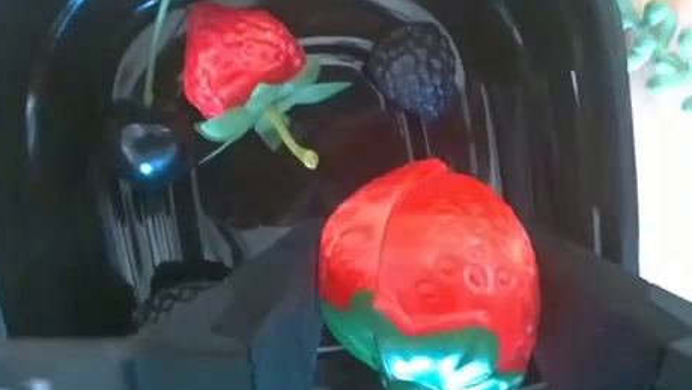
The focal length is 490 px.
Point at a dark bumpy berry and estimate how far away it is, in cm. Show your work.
Pixel: (412, 62)
Endpoints: (386, 36), (451, 101)
Apparent span = √((451 − 386)² + (101 − 36)²) = 92 px
True span ≈ 2.6 cm
Depth = focal length × true span / apparent span = 490 × 2.6 / 92 = 13.8 cm
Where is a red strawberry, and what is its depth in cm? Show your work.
Pixel: (251, 74)
Endpoints: (184, 69), (328, 97)
Apparent span = √((328 − 184)² + (97 − 69)²) = 147 px
True span ≈ 3.9 cm
Depth = focal length × true span / apparent span = 490 × 3.9 / 147 = 13.0 cm
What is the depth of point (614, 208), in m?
0.117
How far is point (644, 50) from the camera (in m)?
0.147
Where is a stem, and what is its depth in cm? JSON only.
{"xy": [304, 155], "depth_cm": 13.6}
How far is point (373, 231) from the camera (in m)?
0.085
